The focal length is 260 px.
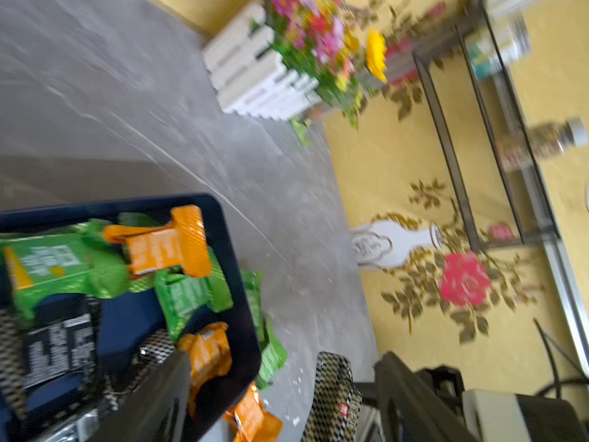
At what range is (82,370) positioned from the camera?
17.8cm

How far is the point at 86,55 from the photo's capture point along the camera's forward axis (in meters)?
0.247

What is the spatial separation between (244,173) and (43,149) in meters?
0.251

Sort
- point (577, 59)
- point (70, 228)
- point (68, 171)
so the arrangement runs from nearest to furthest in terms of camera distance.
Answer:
point (70, 228) < point (68, 171) < point (577, 59)

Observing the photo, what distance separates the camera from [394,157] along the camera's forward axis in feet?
2.428

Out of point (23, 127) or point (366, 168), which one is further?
point (366, 168)

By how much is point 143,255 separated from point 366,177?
0.670m

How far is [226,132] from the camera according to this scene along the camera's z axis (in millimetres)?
401

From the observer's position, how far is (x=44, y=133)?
8.03 inches

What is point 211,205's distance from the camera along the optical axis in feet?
0.895

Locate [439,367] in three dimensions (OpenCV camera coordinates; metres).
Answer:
(0.125, 0.120, 0.237)

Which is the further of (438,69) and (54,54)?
(438,69)

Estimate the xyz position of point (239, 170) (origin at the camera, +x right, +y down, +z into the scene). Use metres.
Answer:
(-0.088, -0.075, 0.406)

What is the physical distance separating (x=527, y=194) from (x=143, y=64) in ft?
2.378

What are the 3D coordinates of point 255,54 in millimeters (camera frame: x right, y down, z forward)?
(-55, -217, 357)

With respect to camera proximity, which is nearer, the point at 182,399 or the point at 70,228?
the point at 182,399

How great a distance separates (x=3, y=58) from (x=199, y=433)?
0.320 meters

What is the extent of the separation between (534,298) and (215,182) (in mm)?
726

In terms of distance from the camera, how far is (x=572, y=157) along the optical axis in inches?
21.93

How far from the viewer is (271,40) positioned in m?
0.342

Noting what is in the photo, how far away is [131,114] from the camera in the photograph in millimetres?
275

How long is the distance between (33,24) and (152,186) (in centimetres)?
16.0

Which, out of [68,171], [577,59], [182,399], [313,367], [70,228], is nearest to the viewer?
[182,399]
